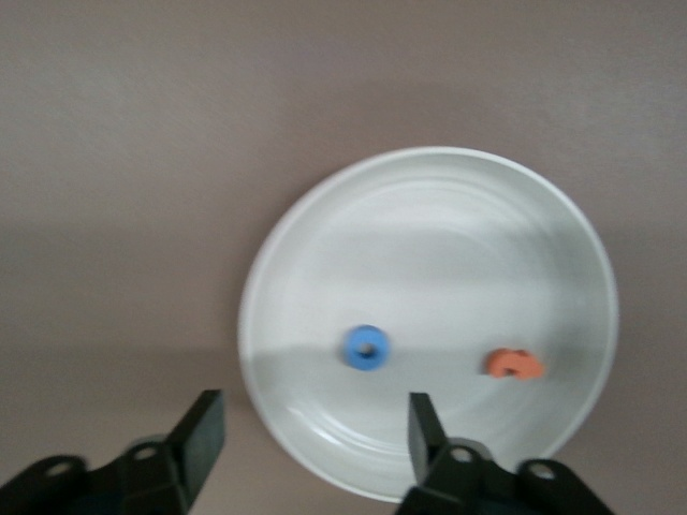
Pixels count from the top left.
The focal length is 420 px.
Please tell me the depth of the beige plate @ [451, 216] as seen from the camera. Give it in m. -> Roughly 0.225 m from the viewpoint.
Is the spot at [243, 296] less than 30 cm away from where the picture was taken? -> Yes.
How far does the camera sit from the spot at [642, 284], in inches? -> About 9.6 in from the camera.
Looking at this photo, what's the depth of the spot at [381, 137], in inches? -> Roughly 8.7 in.
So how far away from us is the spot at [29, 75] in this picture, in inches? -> I'd estimate 8.2 in.
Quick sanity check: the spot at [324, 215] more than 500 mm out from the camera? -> No.
